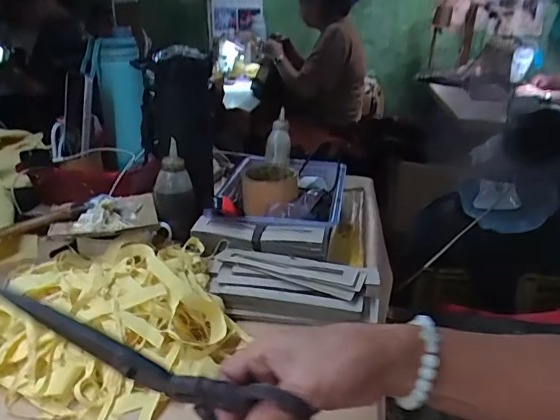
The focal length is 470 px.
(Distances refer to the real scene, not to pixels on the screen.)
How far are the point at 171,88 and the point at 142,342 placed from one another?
319 mm

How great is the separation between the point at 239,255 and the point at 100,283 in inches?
6.17

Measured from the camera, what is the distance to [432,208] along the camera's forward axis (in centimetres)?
90.7

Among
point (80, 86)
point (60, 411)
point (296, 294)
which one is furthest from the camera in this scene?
point (80, 86)

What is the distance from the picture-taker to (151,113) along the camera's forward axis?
617mm

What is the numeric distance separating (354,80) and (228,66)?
1.936ft

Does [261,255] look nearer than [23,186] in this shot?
Yes

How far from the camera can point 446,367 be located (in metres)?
0.29

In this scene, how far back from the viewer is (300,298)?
487 mm

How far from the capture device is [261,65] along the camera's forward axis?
2177 mm

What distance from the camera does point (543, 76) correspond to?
6.401 feet

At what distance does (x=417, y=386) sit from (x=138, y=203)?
16.37 inches

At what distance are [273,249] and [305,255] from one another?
0.04 m

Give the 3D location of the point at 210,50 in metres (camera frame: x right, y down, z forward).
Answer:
(-0.404, -0.929, 2.766)

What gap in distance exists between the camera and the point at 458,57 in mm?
2243

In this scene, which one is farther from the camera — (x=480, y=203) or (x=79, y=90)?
(x=480, y=203)

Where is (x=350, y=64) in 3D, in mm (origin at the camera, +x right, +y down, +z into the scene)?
(282, -588, 1912)

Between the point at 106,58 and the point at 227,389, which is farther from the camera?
the point at 106,58

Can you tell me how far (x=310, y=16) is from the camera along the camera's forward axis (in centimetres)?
190.8

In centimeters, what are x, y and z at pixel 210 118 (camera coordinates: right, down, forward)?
(-9.7, -12.7, 66.0)

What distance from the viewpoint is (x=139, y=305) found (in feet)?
1.48

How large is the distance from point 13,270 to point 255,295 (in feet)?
0.93

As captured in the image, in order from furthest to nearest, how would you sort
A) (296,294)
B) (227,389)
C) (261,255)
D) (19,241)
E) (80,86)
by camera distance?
(80,86) → (19,241) → (261,255) → (296,294) → (227,389)
